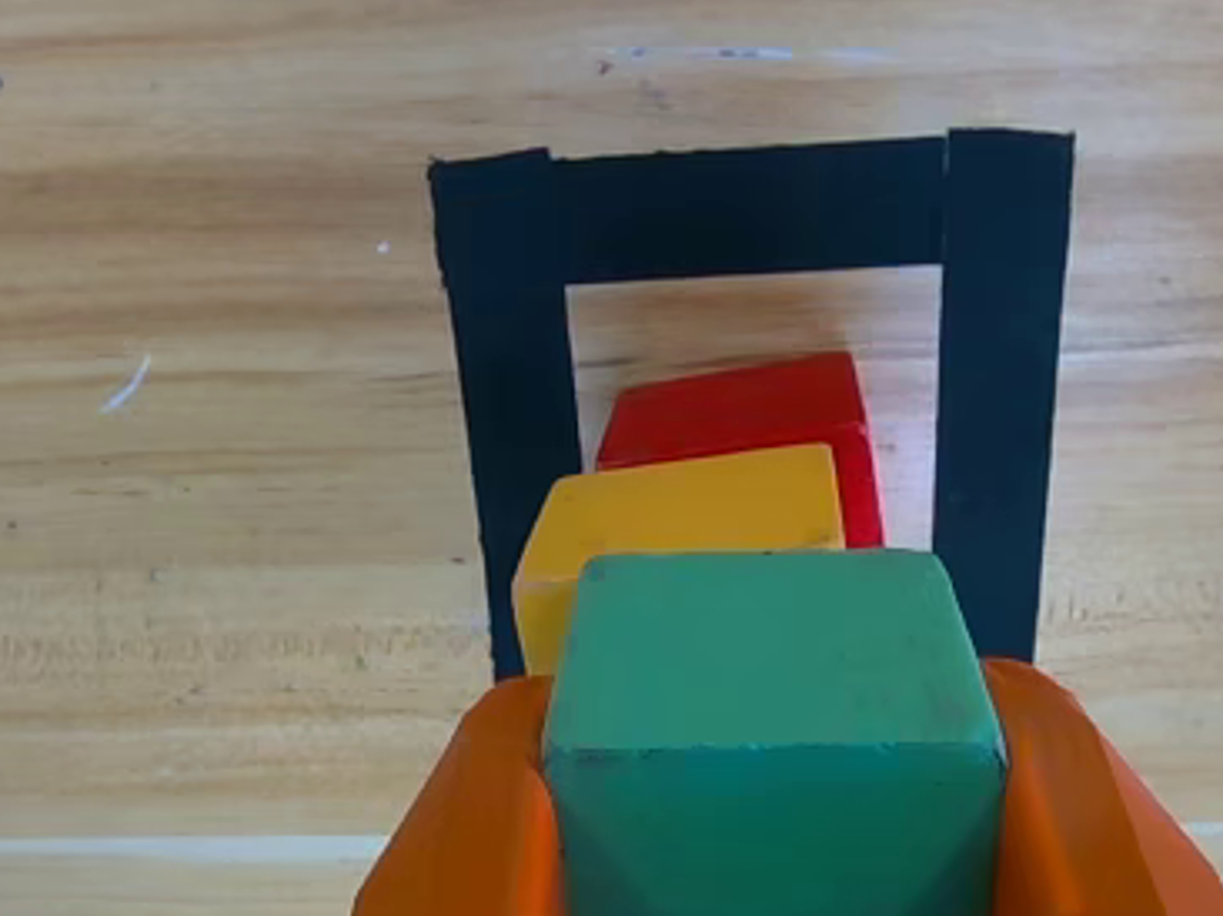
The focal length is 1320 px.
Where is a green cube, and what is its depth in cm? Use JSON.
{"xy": [766, 787], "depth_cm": 11.3}
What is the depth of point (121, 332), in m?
0.226
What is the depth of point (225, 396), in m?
0.231
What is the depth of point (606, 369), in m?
0.225
